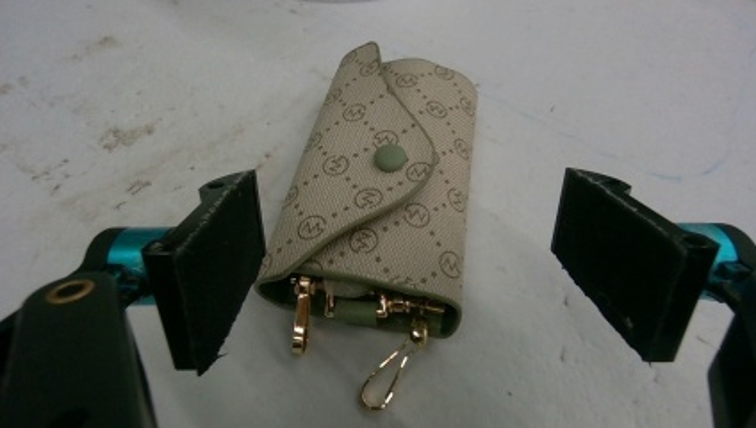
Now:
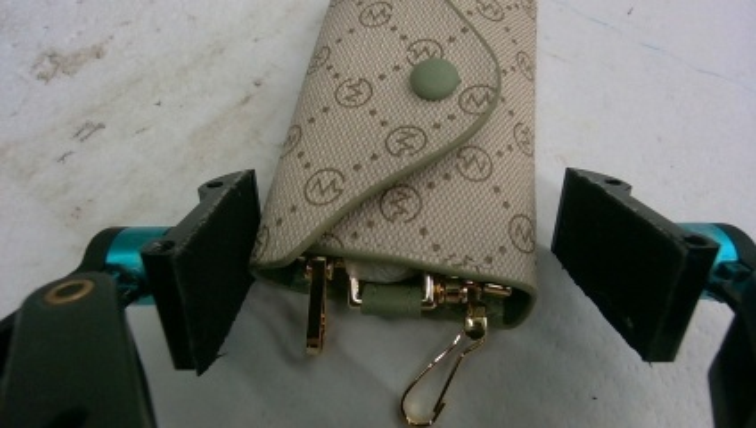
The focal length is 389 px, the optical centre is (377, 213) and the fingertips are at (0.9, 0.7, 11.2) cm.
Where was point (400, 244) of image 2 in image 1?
[361, 267]
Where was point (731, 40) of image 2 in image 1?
[627, 132]
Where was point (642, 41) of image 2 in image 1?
[560, 131]
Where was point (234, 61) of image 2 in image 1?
[251, 139]
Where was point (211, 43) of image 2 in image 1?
[234, 125]
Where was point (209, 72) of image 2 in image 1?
[232, 146]
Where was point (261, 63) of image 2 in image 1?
[271, 140]
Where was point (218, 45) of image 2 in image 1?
[239, 126]
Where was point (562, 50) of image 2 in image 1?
[500, 136]
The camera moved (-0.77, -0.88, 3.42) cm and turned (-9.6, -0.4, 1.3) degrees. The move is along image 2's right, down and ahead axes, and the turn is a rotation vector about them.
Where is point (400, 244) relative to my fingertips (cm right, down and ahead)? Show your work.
In image 1: (361, 267)
Lens distortion: small
Without the rotation = (361, 267) rotated by (9.6, 0.4, -1.3) degrees = (364, 202)
Disparity in y = 202 - 244 = -42 px
Pixels from centre = 202 - 213 = -11 px
Depth = (focal length × move down - pixels from centre × move ahead) / disparity = (389 × (-0.88) - (-11) × 3.42) / (-42) = (-342.32 - (-37.62)) / (-42) = -304.7 / (-42) = 7.3 cm
Right of the camera = (x - centre x) × depth / focal length = (400 - 377) × 7.3 / 389 = 0.4 cm
Down from the camera = (y - centre y) × depth / focal length = (244 - 213) × 7.3 / 389 = 0.6 cm
Offset = (right, down, depth) - fingertips = (0.4, 0.6, 7.3) - (0.9, 0.7, 11.2) = (-0.5, -0.1, -3.9) cm
Would the fingertips close on that exact spot? maybe
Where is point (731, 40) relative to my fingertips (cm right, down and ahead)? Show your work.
In image 1: (627, 132)
Lens distortion: small
Without the rotation = (627, 132) rotated by (9.6, 0.4, -1.3) degrees = (641, 54)
Disparity in x = 641 - 731 = -90 px
Pixels from centre = 641 - 377 = 264 px
Depth = (focal length × move right - pixels from centre × move ahead) / disparity = (389 × (-0.77) - 264 × 3.42) / (-90) = (-299.53 - 902.88) / (-90) = -1202.41 / (-90) = 13.4 cm
Right of the camera = (x - centre x) × depth / focal length = (731 - 377) × 13.4 / 389 = 12.2 cm
Down from the camera = (y - centre y) × depth / focal length = (40 - 213) × 13.4 / 389 = -6.0 cm
Offset = (right, down, depth) - fingertips = (12.2, -6.0, 13.4) - (0.9, 0.7, 11.2) = (11.3, -6.7, 2.2) cm
Would the fingertips close on that exact spot? no
